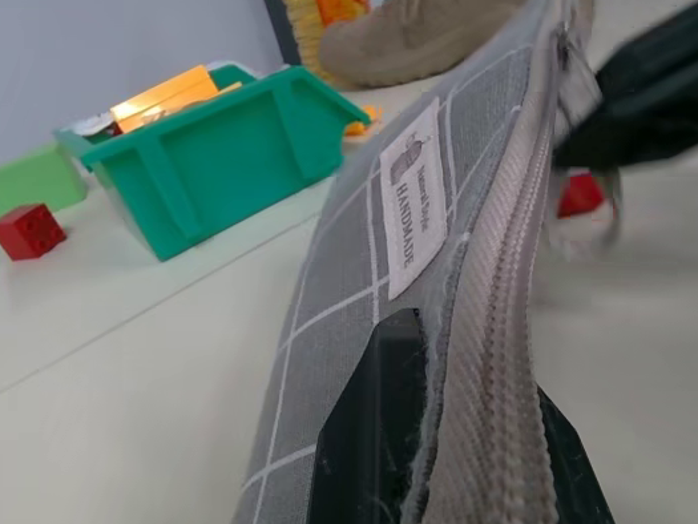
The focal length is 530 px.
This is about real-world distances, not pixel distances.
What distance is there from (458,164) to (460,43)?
43.0cm

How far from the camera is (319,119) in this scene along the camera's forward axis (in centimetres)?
35.5

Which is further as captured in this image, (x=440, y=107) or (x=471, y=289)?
(x=440, y=107)

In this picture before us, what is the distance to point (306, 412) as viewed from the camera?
0.411 feet

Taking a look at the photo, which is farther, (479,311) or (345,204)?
(345,204)

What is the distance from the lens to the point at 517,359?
0.065 m

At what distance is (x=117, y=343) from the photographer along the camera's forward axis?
0.263m

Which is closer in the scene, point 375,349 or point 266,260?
point 375,349

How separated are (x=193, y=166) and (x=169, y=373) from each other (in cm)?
14.5

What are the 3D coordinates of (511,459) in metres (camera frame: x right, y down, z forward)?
(0.019, 0.023, 0.058)

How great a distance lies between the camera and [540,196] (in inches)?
3.36

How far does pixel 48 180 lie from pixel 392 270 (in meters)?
0.465

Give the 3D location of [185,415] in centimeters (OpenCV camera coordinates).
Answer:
(-6.1, 5.8, 19.7)

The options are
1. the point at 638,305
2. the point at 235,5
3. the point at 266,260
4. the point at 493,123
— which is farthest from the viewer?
the point at 235,5

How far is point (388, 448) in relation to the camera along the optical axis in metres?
0.060

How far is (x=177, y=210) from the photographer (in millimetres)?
324

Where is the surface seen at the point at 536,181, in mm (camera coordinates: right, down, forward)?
(32, -14, 88)

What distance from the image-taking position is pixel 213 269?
30.7cm

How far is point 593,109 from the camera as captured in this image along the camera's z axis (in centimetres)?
13.2

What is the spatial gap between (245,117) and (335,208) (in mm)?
181

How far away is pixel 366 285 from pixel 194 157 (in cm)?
22.7

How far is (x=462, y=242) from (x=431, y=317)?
13 millimetres

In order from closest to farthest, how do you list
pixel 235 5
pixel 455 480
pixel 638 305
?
pixel 455 480
pixel 638 305
pixel 235 5
